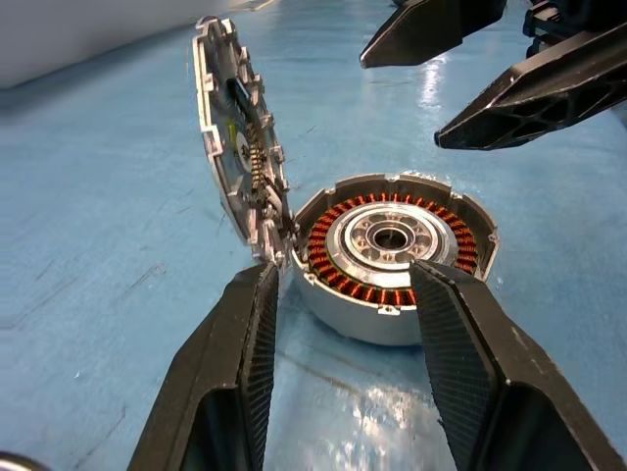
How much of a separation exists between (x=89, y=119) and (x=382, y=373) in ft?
1.295

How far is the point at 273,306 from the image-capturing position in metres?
0.099

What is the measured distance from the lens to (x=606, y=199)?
0.772 feet

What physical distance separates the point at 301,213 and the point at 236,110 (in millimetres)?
68

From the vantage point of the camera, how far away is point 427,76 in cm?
42.8

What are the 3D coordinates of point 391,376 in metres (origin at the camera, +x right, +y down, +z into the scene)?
(0.031, 0.055, 0.155)

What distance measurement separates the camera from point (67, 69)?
1.798 feet

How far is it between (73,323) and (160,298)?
42 mm

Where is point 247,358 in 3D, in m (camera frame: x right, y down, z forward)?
(-0.012, 0.021, 0.068)

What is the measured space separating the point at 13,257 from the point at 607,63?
299 millimetres

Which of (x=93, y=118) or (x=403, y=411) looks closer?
(x=403, y=411)

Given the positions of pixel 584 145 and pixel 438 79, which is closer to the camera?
pixel 584 145

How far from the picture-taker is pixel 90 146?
0.343m

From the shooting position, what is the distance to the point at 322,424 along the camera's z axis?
0.142m

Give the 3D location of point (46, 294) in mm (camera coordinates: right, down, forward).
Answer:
(-143, 29, 204)

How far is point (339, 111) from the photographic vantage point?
36.8 cm

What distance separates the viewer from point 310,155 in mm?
303

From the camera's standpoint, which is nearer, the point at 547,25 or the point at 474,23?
the point at 547,25

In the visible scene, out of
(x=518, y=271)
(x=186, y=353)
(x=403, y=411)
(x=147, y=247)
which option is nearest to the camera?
(x=186, y=353)

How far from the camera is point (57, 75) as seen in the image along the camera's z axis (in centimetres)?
52.9

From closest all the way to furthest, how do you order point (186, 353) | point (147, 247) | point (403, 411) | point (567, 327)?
point (186, 353) → point (403, 411) → point (567, 327) → point (147, 247)

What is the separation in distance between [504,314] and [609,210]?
210 millimetres

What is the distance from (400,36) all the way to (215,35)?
8.9 cm
